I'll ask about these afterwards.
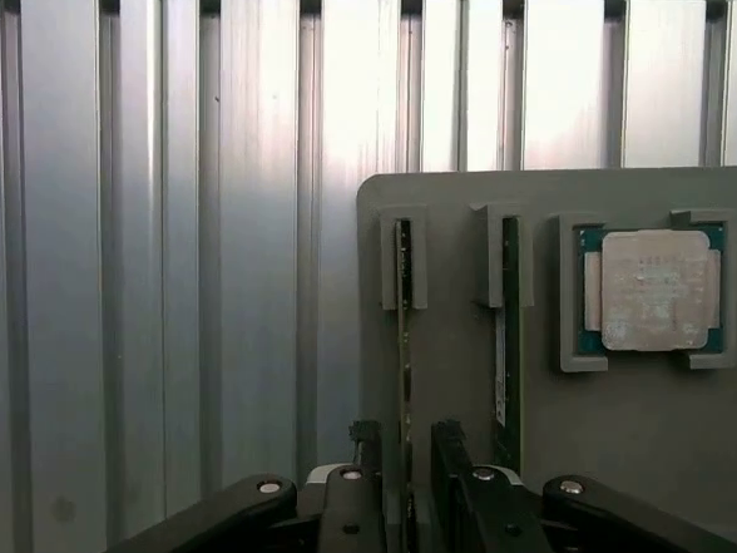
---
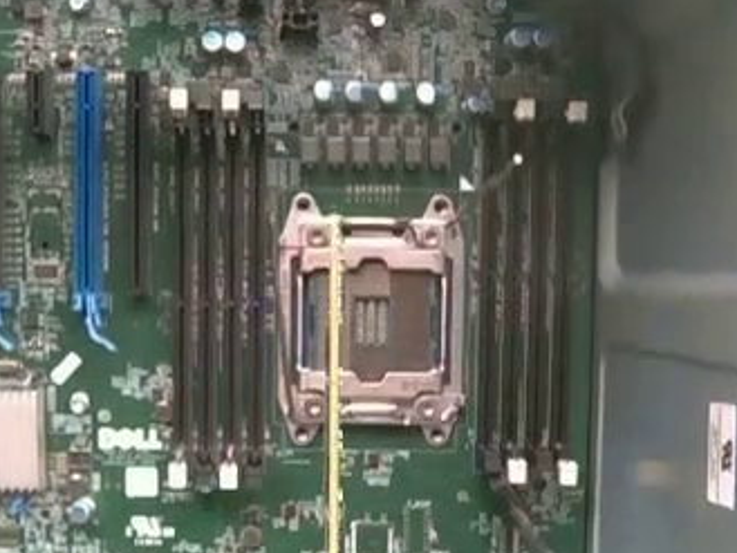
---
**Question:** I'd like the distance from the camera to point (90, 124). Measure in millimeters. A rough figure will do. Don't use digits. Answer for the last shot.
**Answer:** three hundred forty-five millimetres

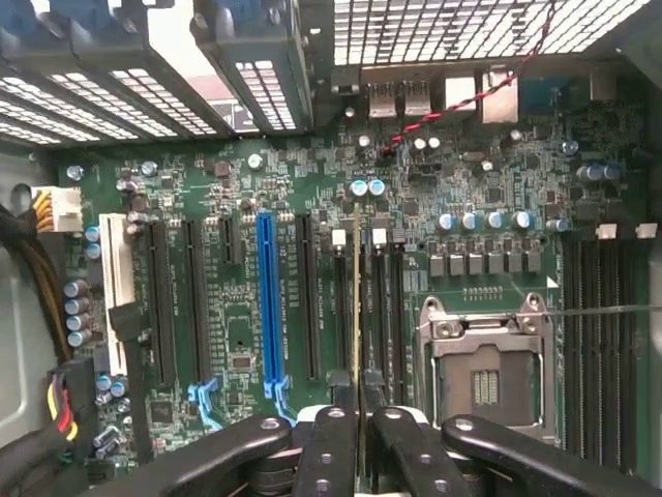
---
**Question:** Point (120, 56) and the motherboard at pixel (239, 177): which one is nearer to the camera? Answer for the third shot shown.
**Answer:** point (120, 56)

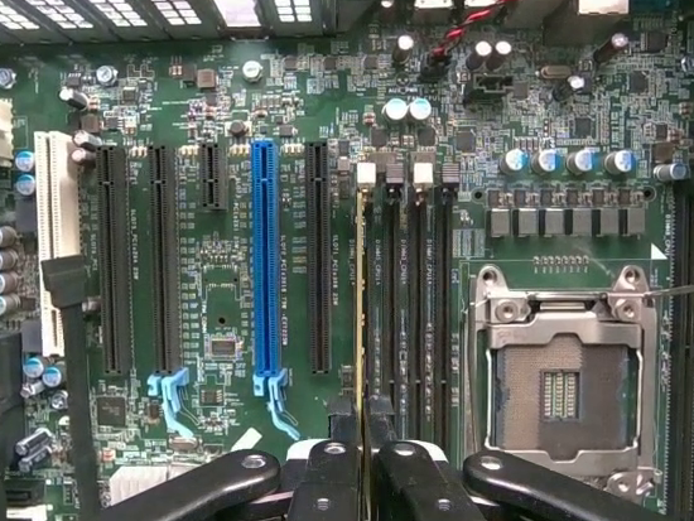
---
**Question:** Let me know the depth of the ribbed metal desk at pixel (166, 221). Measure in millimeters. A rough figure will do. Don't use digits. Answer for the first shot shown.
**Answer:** one hundred ninety-seven millimetres

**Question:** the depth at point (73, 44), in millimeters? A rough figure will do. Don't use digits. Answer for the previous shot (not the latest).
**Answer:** one hundred thirteen millimetres

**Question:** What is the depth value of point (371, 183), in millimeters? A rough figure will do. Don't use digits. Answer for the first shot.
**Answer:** one hundred eighty-seven millimetres

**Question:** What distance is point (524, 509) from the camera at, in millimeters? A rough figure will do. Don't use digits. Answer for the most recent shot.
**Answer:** ninety-four millimetres

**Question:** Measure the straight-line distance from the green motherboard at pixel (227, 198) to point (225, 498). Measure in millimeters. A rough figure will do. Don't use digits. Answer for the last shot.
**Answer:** one hundred twenty-seven millimetres

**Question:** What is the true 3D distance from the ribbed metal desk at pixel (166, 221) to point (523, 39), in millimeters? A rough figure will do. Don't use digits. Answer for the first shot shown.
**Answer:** one hundred fifty-eight millimetres

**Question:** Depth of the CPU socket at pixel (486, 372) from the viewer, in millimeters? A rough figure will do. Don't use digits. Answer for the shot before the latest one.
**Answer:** two hundred twenty millimetres

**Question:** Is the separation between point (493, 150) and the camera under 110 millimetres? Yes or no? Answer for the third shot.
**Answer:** no

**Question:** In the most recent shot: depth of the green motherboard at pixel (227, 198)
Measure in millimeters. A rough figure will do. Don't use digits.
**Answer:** one hundred ninety-two millimetres

